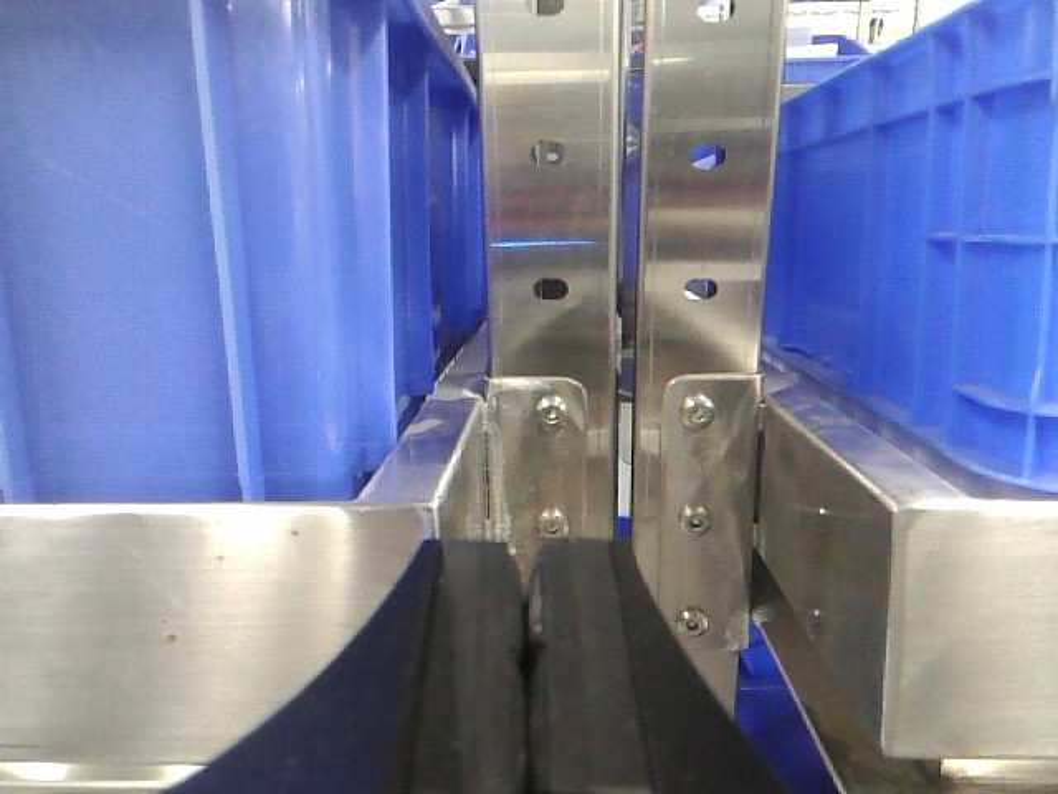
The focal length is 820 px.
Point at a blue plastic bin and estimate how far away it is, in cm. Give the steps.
Position in the image: (913, 288)
Endpoints: (911, 37), (911, 429)
Size in the image = 429 - 37 = 392 px
True size ≈ 15.2 cm
Depth = focal length * true size / size in the image = 820 * 15.2 / 392 = 31.8 cm
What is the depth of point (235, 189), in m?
0.234
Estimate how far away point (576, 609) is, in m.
0.092
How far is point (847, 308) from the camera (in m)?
0.403
